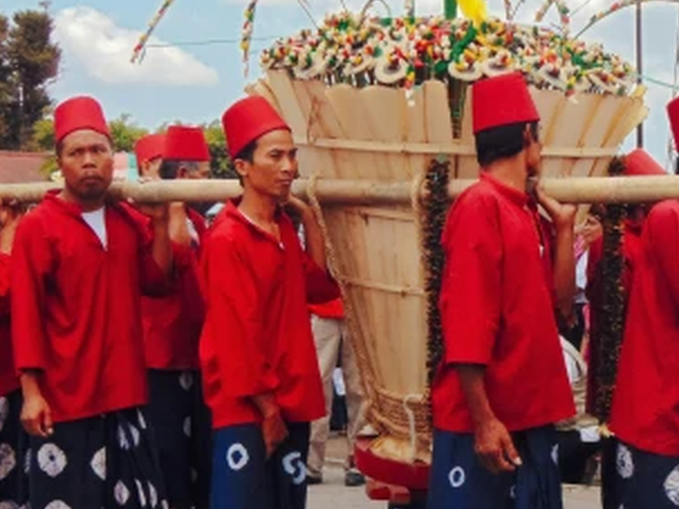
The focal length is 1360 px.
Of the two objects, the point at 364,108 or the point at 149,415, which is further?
the point at 149,415

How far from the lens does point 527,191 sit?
4.31m

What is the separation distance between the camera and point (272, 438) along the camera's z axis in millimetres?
4642

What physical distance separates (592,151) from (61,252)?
200cm

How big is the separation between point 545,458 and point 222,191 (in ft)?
5.11

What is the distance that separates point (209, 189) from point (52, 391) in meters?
0.98

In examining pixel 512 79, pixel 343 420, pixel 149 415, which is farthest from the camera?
pixel 343 420

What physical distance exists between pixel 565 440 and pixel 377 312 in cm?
123

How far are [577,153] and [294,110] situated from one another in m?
1.02

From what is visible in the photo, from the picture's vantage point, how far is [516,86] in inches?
166

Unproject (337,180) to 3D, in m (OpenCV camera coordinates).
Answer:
(-0.01, -0.26, 4.81)

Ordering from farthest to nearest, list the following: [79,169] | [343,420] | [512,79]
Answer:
[343,420], [79,169], [512,79]

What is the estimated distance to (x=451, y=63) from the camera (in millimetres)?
4586

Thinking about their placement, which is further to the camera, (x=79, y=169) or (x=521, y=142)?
(x=79, y=169)

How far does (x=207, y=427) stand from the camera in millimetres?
6514

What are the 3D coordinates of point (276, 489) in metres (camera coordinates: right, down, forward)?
(-0.22, 0.82, 4.76)

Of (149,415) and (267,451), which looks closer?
(267,451)

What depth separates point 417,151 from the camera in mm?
4584

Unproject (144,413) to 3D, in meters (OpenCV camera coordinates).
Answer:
(-0.79, 0.65, 5.62)

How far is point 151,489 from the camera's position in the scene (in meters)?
5.42

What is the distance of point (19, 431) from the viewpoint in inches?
226

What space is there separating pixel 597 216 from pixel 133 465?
205 cm

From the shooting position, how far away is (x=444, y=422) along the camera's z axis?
4328 millimetres
